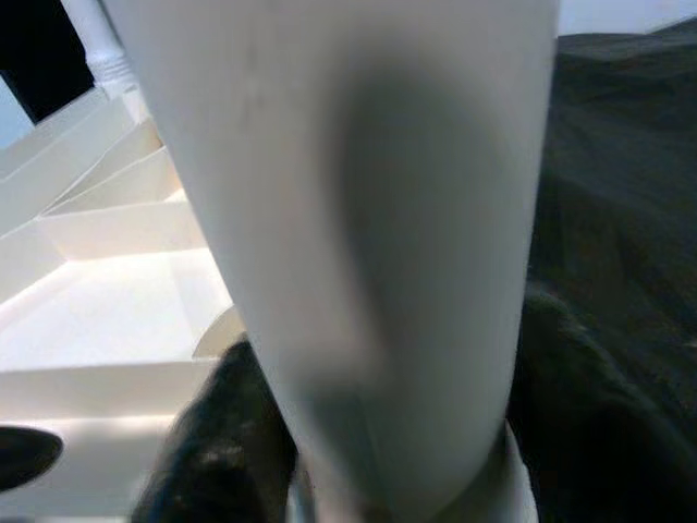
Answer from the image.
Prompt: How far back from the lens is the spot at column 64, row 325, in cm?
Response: 24.8cm.

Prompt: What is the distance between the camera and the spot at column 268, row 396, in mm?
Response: 64mm.

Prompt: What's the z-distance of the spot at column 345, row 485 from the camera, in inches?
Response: 2.5in.

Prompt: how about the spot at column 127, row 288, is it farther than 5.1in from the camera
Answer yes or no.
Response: Yes.

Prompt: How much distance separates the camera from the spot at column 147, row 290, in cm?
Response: 26.1cm.

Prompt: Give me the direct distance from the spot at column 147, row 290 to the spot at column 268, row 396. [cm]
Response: 22.5cm.

